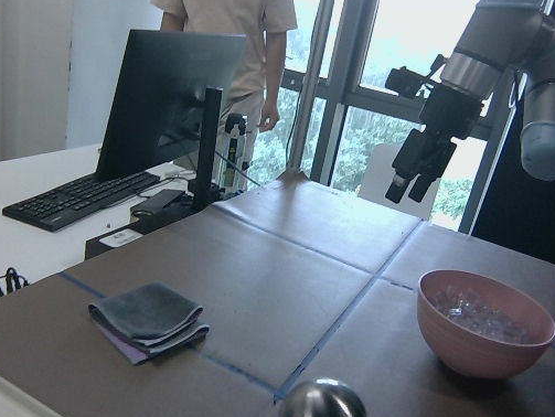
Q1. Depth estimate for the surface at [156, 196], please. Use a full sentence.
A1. From the lens, the surface at [156, 196] is about 132.5 centimetres away.

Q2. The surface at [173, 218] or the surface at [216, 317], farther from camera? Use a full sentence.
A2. Between the surface at [173, 218] and the surface at [216, 317], the object deeper in the scene is the surface at [173, 218].

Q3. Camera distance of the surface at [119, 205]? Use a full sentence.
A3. In this image, the depth of the surface at [119, 205] is roughly 130.2 centimetres.

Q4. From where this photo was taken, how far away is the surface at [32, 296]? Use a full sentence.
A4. As far as I can tell, the surface at [32, 296] is 73.8 centimetres from the camera.

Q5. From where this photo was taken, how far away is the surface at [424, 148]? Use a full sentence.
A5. The surface at [424, 148] appears at a camera distance of 69.4 centimetres.

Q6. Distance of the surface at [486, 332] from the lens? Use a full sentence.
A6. Looking through the camera, the surface at [486, 332] is about 74.9 centimetres away.

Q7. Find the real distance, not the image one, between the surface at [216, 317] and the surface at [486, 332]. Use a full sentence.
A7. Measured in 3D, the distance from the surface at [216, 317] to the surface at [486, 332] is 39.6 centimetres.

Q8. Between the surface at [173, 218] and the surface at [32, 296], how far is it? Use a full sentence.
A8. The distance separating the surface at [32, 296] and the surface at [173, 218] is roughly 46.7 centimetres.

